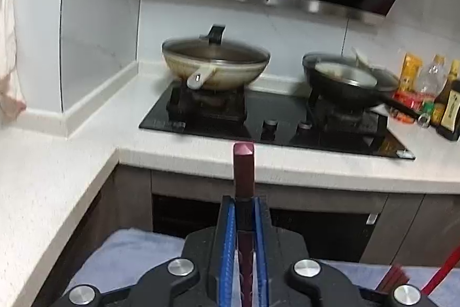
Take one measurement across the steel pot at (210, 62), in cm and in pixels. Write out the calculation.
Actual size ≈ 17.2 cm
Edge pixels: (209, 32), (227, 89)
Apparent size = √((227 - 209)² + (89 - 32)²) = 60 px
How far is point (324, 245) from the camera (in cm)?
81.9
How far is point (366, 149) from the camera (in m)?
0.844
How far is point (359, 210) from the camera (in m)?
0.771
